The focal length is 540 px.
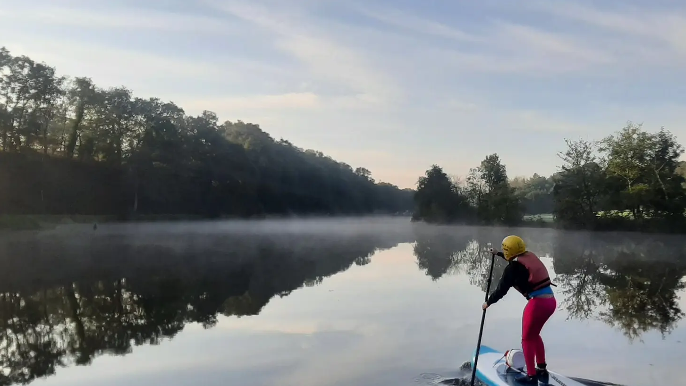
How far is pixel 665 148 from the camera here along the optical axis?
46557mm

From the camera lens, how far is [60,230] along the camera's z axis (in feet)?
150

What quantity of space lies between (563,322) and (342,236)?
31.1 meters

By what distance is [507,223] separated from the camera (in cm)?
5659

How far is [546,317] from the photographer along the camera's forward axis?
20.6 feet

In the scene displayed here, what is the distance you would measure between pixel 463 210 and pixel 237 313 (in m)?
57.5

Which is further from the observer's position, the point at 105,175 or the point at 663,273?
the point at 105,175

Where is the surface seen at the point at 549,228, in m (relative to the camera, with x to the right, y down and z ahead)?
(20.04, 3.48, 52.15)

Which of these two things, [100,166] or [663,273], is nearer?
[663,273]

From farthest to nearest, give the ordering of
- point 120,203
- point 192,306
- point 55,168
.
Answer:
point 120,203
point 55,168
point 192,306

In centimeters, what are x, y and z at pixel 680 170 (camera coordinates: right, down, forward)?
(4859, -326, 7749)

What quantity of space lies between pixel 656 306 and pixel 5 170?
159ft

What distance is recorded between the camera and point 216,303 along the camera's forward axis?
12640 millimetres

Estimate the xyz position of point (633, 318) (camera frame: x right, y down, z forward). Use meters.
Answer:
(5.95, 2.57, 10.92)

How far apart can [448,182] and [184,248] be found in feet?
158

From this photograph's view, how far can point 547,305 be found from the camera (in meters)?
6.23

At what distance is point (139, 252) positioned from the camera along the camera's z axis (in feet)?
83.9

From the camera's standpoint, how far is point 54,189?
51.3 m

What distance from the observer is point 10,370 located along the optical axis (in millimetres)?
7616

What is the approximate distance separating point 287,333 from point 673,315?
8.00 m

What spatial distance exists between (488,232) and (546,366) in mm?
40105

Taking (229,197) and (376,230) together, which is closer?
(376,230)

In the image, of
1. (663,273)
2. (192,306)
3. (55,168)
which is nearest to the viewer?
(192,306)
